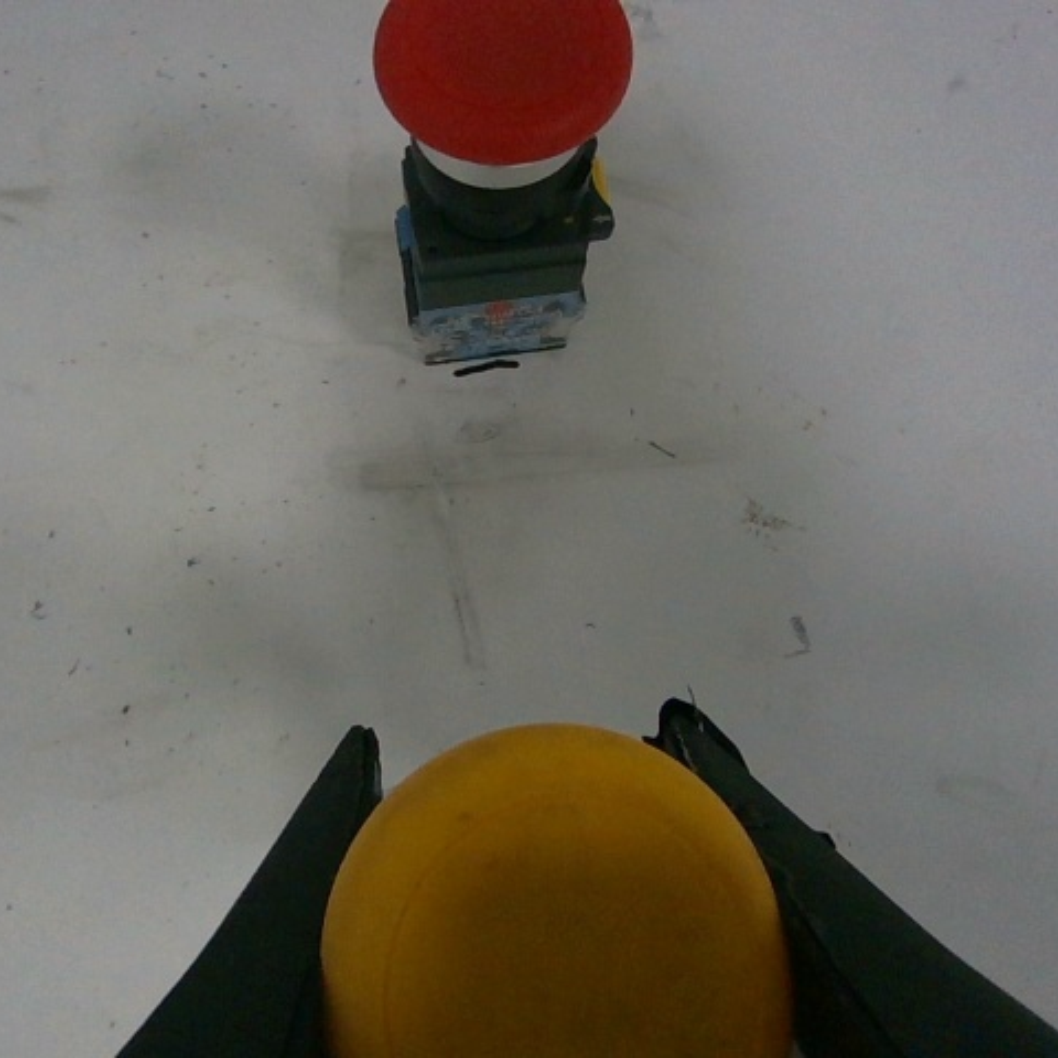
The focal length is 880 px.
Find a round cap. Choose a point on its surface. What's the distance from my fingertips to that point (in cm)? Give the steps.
Where the fingertips would meet: at (480, 736), depth ~ 10.0 cm
Round cap: at (501, 82), depth ~ 12.7 cm
Ahead = object depth - fingertip depth = 12.7 - 10.0 = 2.7 cm
Right of the fingertips ~ 0.5 cm
Down from the fingertips ~ -8.9 cm
Total distance = sqrt(ahead**2 + right**2 + down**2) = sqrt(2.7**2 + 0.5**2 + (-8.9)**2) = 9.3 cm
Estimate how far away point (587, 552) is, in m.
0.185
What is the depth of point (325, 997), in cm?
6.5
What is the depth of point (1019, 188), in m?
0.202
